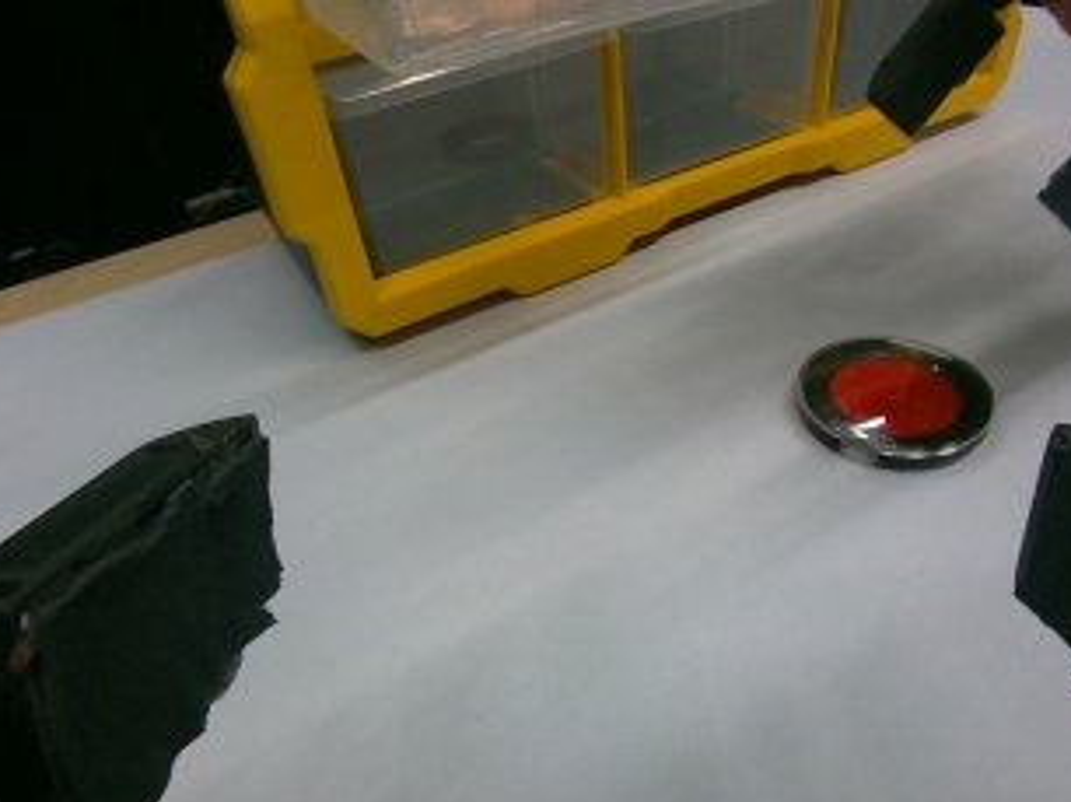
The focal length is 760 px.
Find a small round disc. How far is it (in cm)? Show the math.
Pixel: (897, 397)
Edges: (799, 404), (992, 404)
Size in the image = 992 - 799 = 193 px
Real size ≈ 6.1 cm
Depth = focal length * real size / size in the image = 760 * 6.1 / 193 = 24.0 cm
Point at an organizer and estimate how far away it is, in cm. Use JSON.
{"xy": [467, 183], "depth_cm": 30.0}
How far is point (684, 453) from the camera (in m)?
0.248
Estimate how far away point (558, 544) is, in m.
0.224
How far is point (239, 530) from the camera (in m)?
0.083
